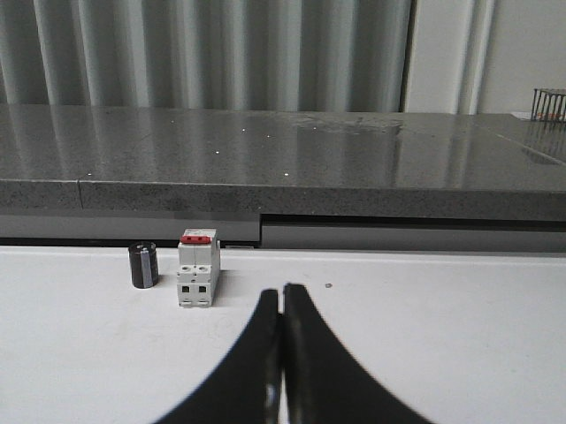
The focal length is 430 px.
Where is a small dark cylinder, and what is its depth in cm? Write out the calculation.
Pixel: (142, 251)
Edge pixels: (141, 241), (146, 287)
Apparent size = √((146 − 141)² + (287 − 241)²) = 46 px
Physical size ≈ 5.2 cm
Distance from the camera = focal length × physical size / apparent size = 430 × 5.2 / 46 = 48.6 cm
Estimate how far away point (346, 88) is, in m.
1.125
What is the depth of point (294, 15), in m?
1.060
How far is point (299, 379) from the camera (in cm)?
7.4
